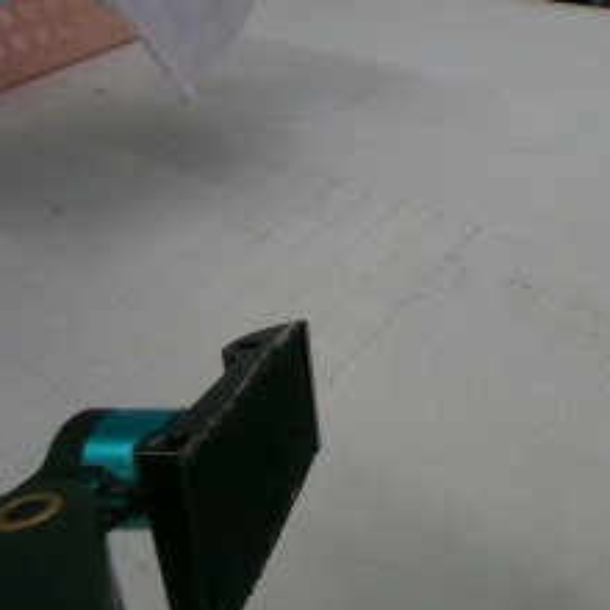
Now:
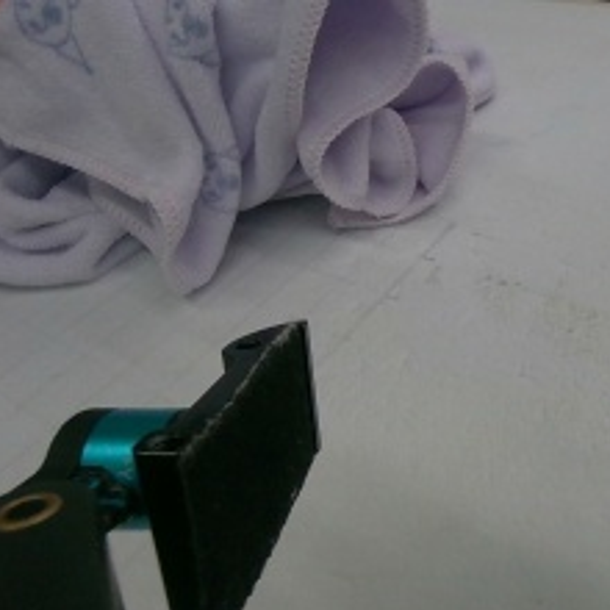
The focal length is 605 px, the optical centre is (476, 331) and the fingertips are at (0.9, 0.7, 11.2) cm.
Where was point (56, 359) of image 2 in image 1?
[91, 345]
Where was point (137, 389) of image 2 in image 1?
[171, 377]
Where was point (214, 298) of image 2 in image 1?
[243, 291]
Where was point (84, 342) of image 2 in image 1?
[117, 330]
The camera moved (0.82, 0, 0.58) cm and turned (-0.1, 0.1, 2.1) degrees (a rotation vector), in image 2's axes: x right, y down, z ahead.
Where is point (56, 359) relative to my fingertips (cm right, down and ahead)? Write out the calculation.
In image 1: (91, 345)
Lens distortion: small
Without the rotation = (91, 345) rotated by (0.1, -0.1, -2.1) degrees = (90, 358)
Parallax in x = 90 − 56 = 34 px
Pixels from centre = 90 − 476 = -386 px
Depth = (focal length × move right − pixels from centre × move ahead) ÷ parallax = (605 × 0.82 − (-386) × 0.58) ÷ 34 = (496.1 − (-223.88)) ÷ 34 = 719.98 ÷ 34 = 21.2 cm
Right of the camera ≈ -14.9 cm
Down from the camera ≈ 1.0 cm
Offset = (right, down, depth) − fingertips = (-14.9, 1.0, 21.2) − (0.9, 0.7, 11.2) = (-15.8, 0.3, 10.0) cm
Would closing now pinch that exact spot? no
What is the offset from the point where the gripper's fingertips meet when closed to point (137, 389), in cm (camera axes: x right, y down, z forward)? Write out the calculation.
In image 1: (171, 377)
Lens distortion: small
Without the rotation = (171, 377) rotated by (0.1, -0.1, -2.1) degrees = (172, 387)
Parallax in x = 172 − 137 = 35 px
Pixels from centre = 172 − 476 = -304 px
Depth = (focal length × move right − pixels from centre × move ahead) ÷ parallax = (605 × 0.82 − (-304) × 0.58) ÷ 35 = (496.1 − (-176.32)) ÷ 35 = 672.42 ÷ 35 = 19.2 cm
Right of the camera = (x − centre x) × depth ÷ focal length = (137 − 476) × 19.2 ÷ 605 = -10.8 cm
Down from the camera = (y − centre y) × depth ÷ focal length = (389 − 331) × 19.2 ÷ 605 = 1.8 cm
Offset = (right, down, depth) − fingertips = (-10.8, 1.8, 19.2) − (0.9, 0.7, 11.2) = (-11.7, 1.1, 8.0) cm
Would closing now pinch that exact spot? no
